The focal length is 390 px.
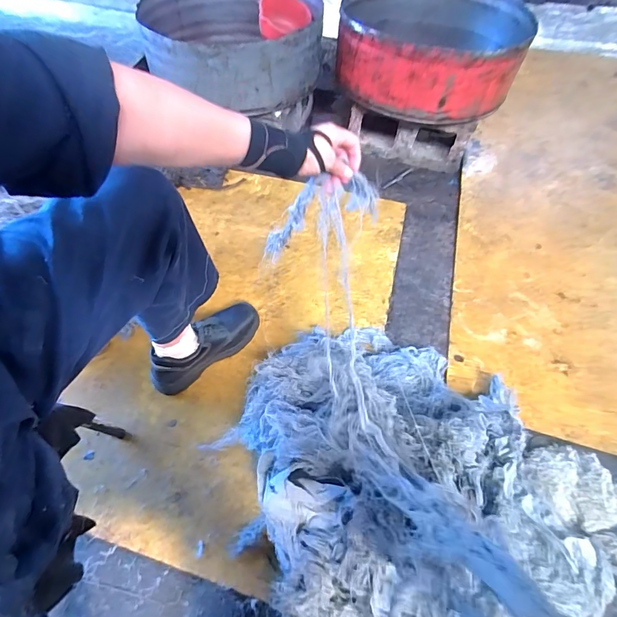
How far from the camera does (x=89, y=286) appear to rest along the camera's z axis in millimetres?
465

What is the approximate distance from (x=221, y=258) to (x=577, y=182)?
1.153 metres

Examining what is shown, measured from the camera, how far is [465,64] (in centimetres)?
95.6

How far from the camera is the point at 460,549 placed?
38.8 cm

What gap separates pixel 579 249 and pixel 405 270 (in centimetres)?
49.6

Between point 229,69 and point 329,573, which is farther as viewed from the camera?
point 229,69

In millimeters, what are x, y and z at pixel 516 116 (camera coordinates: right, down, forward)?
(772, -720, 1433)

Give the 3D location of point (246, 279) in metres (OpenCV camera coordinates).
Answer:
(-0.164, -0.078, 1.007)

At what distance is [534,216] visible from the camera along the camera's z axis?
1151 millimetres

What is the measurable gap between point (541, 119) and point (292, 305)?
1.223 metres

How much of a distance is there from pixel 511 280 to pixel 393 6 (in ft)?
3.193

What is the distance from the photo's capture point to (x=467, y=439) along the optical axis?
0.583 metres

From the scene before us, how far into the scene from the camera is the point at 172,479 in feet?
2.438

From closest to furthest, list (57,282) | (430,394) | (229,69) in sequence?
(57,282) < (430,394) < (229,69)

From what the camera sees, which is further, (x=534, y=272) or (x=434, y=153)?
(x=434, y=153)

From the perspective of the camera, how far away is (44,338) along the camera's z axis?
0.426 m

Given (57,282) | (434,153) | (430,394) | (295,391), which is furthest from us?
(434,153)

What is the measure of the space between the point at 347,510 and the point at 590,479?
1.543 feet

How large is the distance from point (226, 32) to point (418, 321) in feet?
4.208

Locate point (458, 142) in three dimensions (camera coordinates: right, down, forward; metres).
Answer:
(0.459, -0.511, 1.176)

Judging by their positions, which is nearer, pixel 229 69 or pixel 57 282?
pixel 57 282

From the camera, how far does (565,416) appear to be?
83.9 cm

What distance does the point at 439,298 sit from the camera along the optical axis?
3.249 ft
